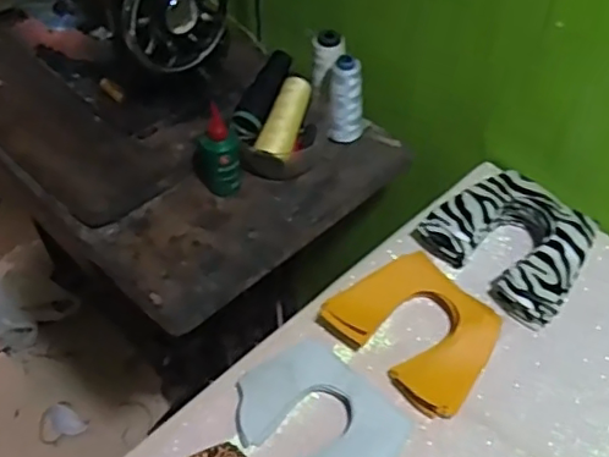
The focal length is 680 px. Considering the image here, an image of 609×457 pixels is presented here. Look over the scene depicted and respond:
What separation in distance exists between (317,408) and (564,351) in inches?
10.11

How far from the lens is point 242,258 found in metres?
0.77

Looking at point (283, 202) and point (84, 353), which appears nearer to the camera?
point (283, 202)

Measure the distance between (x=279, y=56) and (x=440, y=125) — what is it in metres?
0.23

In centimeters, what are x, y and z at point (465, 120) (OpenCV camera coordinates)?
(20.1, -13.5, 85.5)

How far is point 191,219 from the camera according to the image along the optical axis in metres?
0.81

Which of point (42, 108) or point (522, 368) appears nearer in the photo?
point (522, 368)

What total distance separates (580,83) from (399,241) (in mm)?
250

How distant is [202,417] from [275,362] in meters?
0.09

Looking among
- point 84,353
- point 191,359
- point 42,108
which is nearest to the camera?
point 42,108

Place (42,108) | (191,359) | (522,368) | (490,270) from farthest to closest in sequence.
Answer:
(191,359)
(42,108)
(490,270)
(522,368)

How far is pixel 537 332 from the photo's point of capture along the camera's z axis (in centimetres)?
68.3

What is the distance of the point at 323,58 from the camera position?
0.85 metres

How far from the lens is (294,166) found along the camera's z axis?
0.84 meters

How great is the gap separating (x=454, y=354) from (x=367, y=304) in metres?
0.10

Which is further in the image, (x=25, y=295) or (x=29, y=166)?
(x=25, y=295)

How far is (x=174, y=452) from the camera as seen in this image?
1.972 feet

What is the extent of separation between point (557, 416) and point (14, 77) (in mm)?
826

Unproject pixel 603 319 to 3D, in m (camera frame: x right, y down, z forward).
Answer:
(0.308, 0.094, 0.694)

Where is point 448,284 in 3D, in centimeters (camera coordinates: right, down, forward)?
(14.7, 5.7, 69.6)

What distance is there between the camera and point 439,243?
2.387 ft

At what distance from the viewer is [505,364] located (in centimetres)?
66.0

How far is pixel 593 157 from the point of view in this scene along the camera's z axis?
74.9 cm
